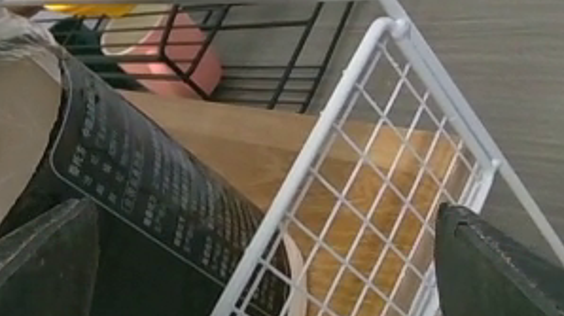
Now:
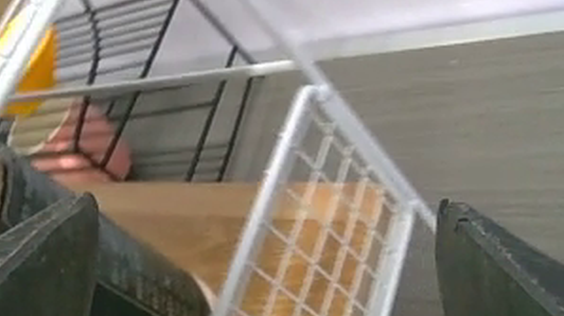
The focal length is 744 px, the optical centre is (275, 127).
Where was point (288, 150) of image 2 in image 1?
[350, 90]
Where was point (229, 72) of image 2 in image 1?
out of view
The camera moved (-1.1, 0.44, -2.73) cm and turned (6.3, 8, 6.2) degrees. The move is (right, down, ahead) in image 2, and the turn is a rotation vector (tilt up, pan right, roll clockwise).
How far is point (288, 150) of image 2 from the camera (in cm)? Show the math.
Same point in image 1: (350, 90)
Lens distortion: small
Corrected for the turn = (350, 90) rotated by (-6.3, -8, -6.2) degrees = (246, 170)
Parallax in x = 246 - 288 = -42 px
Pixels from centre = 246 - 275 = -29 px
Depth = (focal length × move right - pixels from centre × move ahead) / parallax = (744 × (-1.1) - (-29) × (-2.73)) / (-42) = (-818.4 - 79.17) / (-42) = -897.57 / (-42) = 21.4 cm
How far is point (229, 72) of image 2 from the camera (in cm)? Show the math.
Same point in image 1: out of view, so can't triangulate
Estimated depth ≈ 71.5 cm
